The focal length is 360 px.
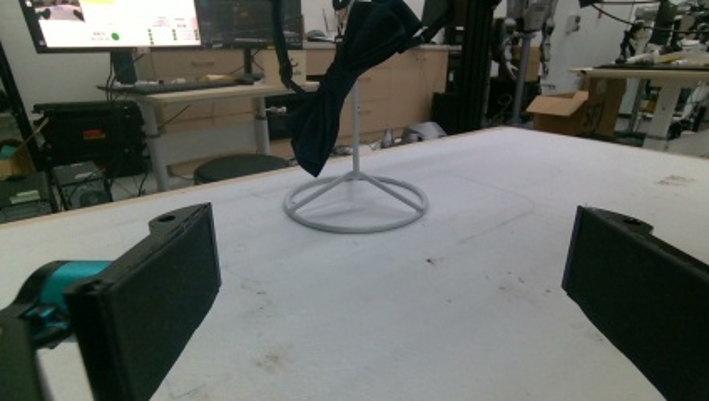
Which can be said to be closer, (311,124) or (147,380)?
(147,380)

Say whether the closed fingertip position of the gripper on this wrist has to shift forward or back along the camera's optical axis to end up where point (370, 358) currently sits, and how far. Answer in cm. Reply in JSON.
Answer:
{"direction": "forward", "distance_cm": 6.0}

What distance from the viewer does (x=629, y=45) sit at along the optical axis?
3352mm

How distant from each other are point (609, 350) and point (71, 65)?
311.0 cm

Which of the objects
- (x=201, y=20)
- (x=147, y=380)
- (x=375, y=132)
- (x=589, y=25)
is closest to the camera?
(x=147, y=380)

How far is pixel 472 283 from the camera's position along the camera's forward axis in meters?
0.23

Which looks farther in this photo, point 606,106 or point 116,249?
point 606,106

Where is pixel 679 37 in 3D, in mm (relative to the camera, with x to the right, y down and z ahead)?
(1804, -907, 2007)

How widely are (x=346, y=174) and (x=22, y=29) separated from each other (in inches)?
113.57

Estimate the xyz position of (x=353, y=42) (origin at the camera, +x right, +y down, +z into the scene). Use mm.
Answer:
(-1, -98, 225)

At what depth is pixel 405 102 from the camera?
10.543 ft

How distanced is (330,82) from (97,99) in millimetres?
2921

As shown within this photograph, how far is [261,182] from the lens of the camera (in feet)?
1.33

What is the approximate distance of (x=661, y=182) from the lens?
1.327 feet

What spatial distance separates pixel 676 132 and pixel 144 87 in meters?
2.76

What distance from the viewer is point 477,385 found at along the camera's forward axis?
159mm

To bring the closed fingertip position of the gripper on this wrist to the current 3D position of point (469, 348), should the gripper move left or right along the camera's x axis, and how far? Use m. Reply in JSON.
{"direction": "right", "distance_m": 0.047}

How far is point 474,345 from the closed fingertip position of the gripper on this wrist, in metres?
0.11

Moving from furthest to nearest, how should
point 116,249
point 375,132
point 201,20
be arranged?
1. point 375,132
2. point 201,20
3. point 116,249

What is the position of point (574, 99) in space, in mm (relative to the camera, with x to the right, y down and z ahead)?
(1286, -594, 2114)

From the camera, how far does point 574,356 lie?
0.17 meters

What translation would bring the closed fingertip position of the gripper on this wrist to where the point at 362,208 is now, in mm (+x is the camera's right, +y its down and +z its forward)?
(-3, 0, 230)

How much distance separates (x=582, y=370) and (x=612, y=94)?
2541 millimetres

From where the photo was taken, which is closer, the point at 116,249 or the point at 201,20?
the point at 116,249

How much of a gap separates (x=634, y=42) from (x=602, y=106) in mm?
1859

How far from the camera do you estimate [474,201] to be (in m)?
0.36

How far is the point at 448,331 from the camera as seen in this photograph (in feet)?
0.62
